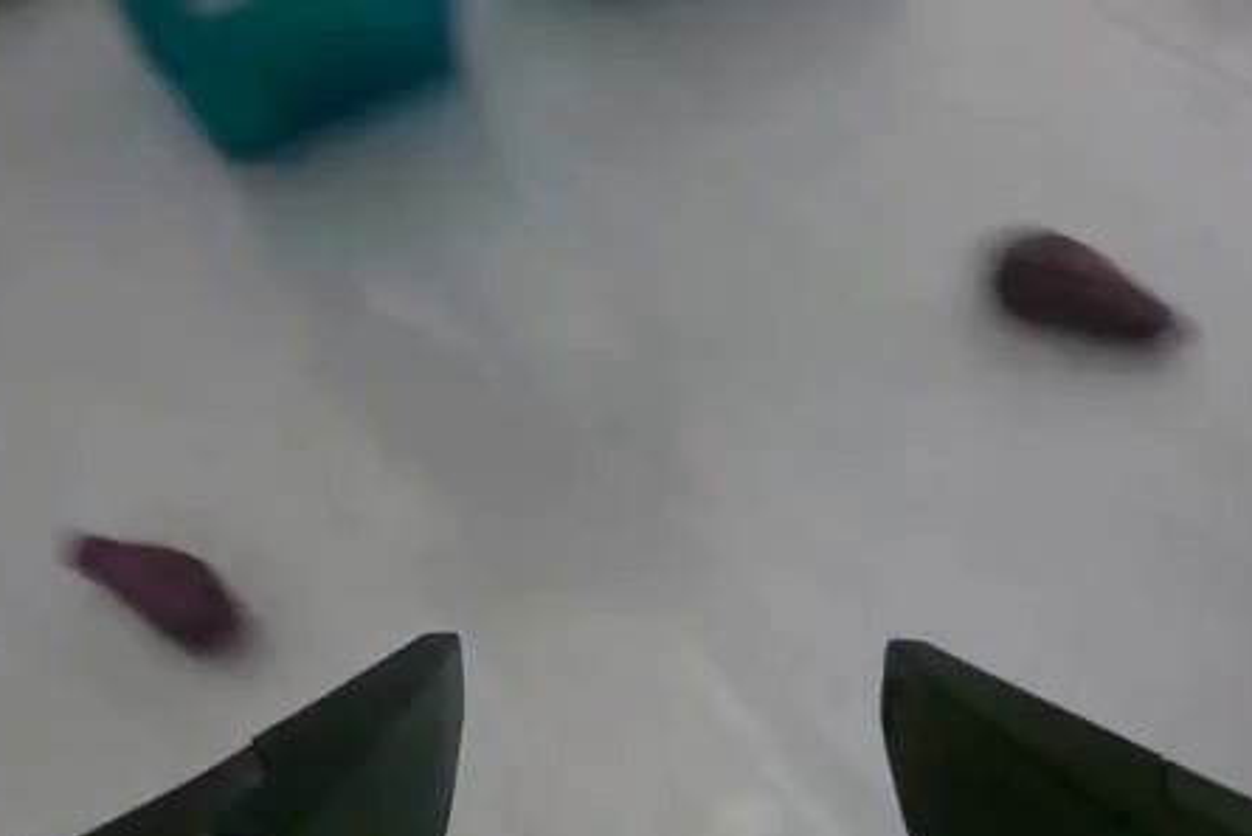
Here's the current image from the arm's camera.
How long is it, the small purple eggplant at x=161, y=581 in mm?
Roughly 51 mm.
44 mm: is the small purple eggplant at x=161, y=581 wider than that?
No.
